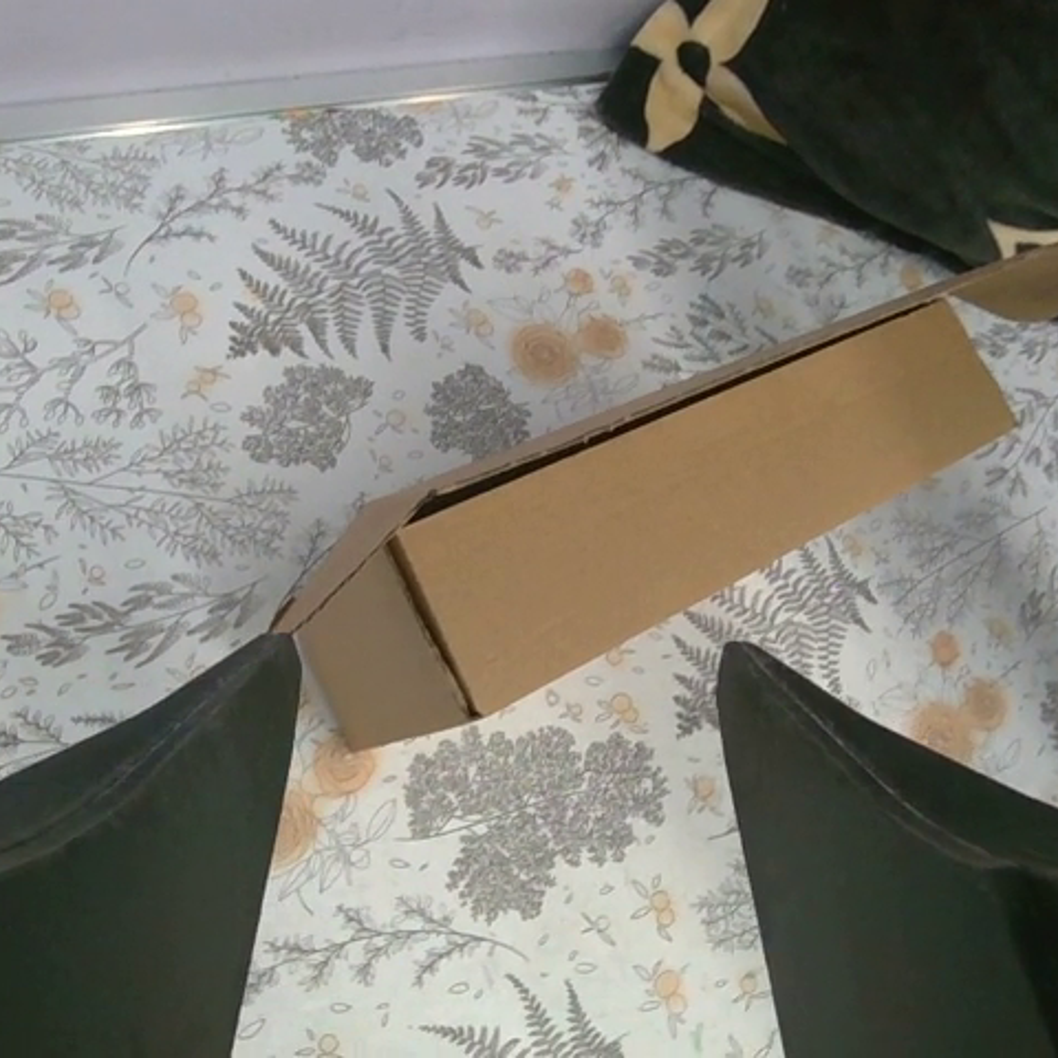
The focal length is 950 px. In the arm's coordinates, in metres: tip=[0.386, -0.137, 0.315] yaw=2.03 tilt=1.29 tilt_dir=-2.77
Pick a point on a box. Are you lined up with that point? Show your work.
Box: pixel (499, 571)
Spot straight below the gripper: (310, 842)
Offset right in the image ~ 0.030 m
Offset up in the image ~ 0.060 m
Image right, in the arm's axes = (cos(yaw), sin(yaw)) = (cos(2.03), sin(2.03)) = (-0.443, 0.896)
Image up, in the arm's axes = (-sin(yaw), cos(yaw)) = (-0.896, -0.443)
Move = offset right * image right + offset up * image up = 0.030 * (-0.443, 0.896) + 0.060 * (-0.896, -0.443) = (-0.067, 0.000) m
Goal = tip + move = (0.386, -0.137) + (-0.067, 0.000) = (0.319, -0.137) m
Distance to move = sqrt((-0.067)**2 + 0.000**2) = 0.067 m
Lined up (within 0.02 m)? 0.067 >= 0.02, so no
